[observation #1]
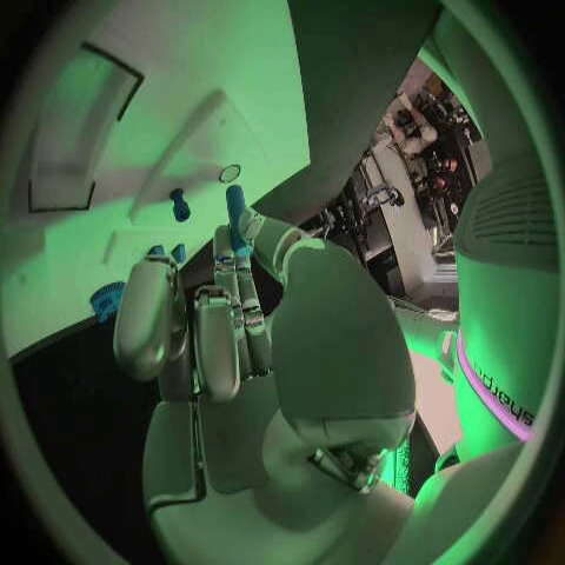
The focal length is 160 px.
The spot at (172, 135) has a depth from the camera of 69 millimetres.
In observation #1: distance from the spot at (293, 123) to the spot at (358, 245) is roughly 563 millimetres
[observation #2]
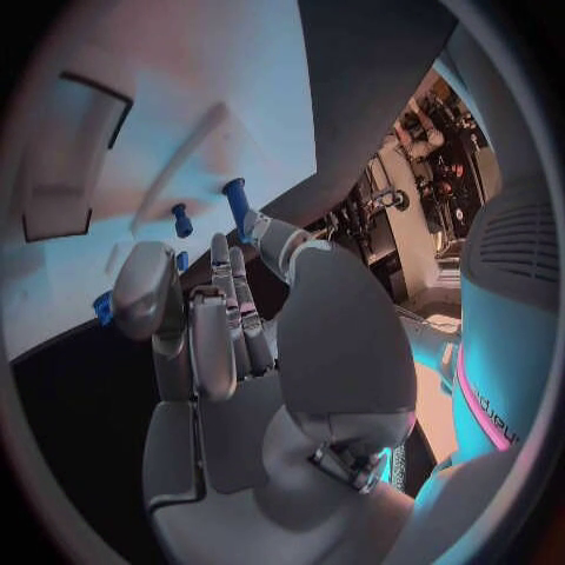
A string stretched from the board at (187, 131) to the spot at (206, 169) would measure 30 millimetres.
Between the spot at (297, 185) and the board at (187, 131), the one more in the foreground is the board at (187, 131).
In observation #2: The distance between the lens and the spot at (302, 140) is 124 millimetres.
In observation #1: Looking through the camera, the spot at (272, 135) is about 122 millimetres away.
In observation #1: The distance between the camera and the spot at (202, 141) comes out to 84 millimetres.
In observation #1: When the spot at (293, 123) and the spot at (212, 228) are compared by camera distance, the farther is the spot at (212, 228).
